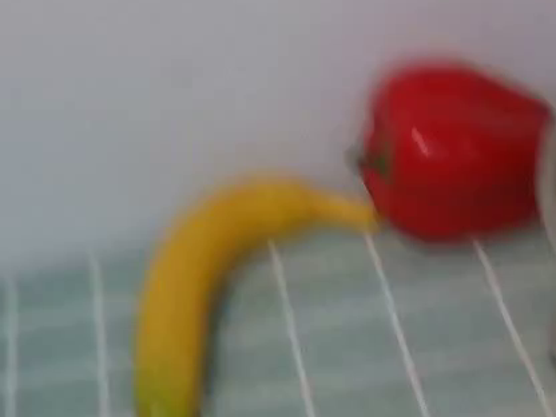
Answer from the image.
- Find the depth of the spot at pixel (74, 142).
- 59.3 cm
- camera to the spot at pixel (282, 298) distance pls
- 60.0 cm
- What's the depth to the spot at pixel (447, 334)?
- 56.7 cm
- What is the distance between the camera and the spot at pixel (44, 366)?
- 58.9 cm
